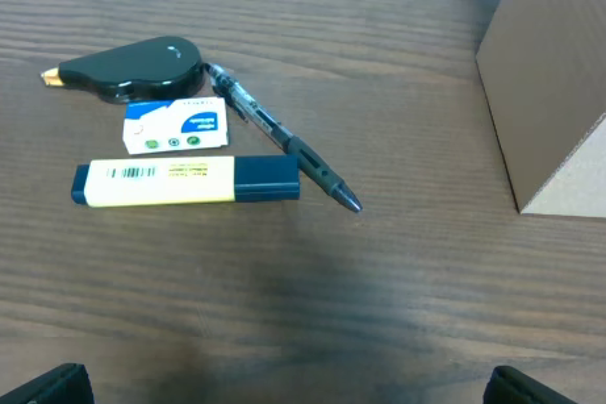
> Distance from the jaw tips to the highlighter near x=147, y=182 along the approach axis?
134 mm forward.
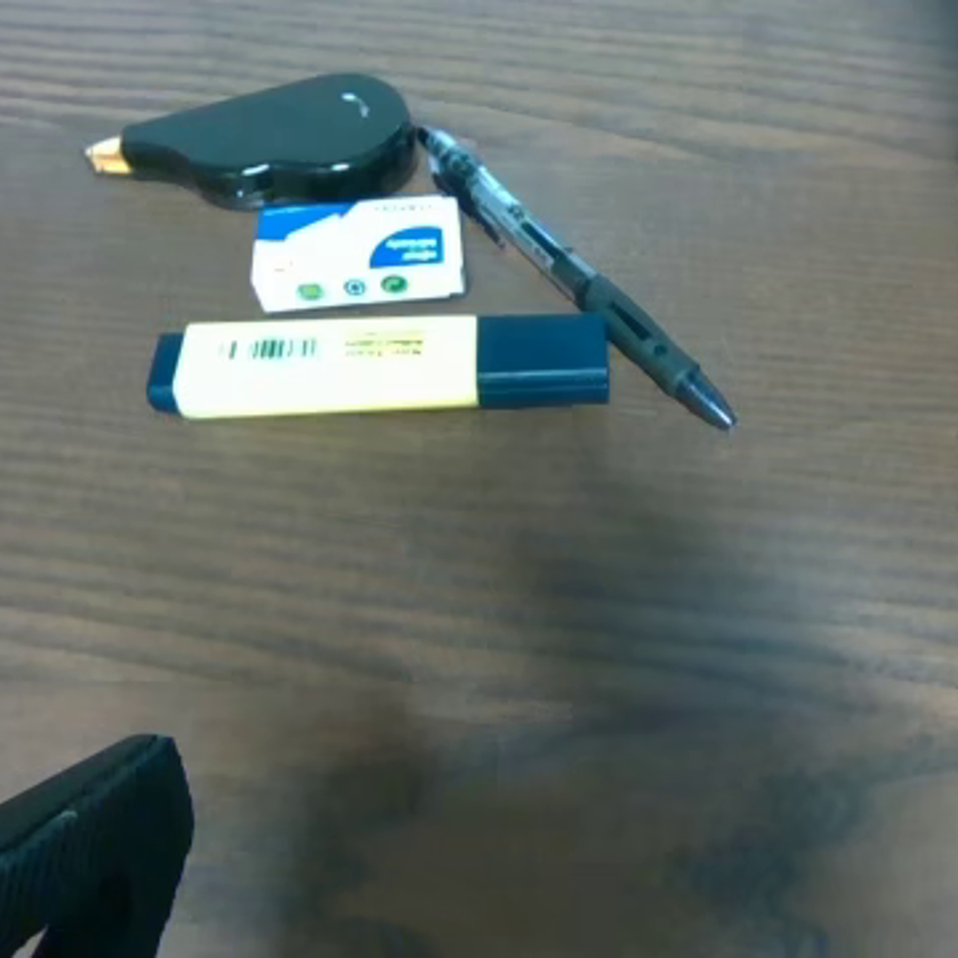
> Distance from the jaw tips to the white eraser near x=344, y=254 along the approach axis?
165 mm forward.
